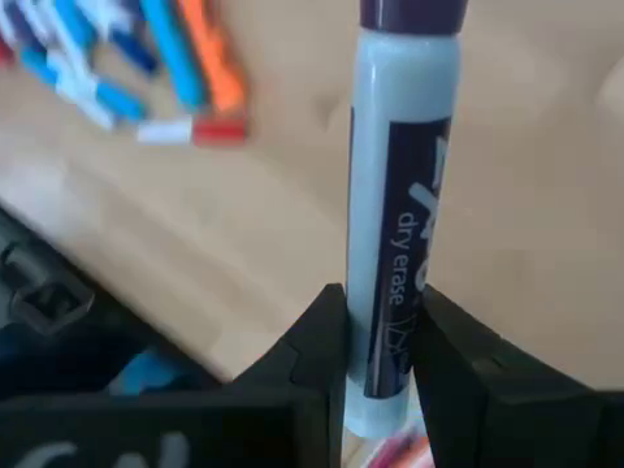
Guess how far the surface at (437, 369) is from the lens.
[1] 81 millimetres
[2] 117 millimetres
1
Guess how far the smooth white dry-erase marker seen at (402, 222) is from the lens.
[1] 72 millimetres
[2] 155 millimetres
1
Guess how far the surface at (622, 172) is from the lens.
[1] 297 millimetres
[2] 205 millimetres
2
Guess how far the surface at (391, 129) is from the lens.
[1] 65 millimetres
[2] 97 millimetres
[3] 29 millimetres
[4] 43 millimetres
1
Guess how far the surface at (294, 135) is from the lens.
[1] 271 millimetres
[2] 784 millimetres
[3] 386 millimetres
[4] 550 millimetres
1
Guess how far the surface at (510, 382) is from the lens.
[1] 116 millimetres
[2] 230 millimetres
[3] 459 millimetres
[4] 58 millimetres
4
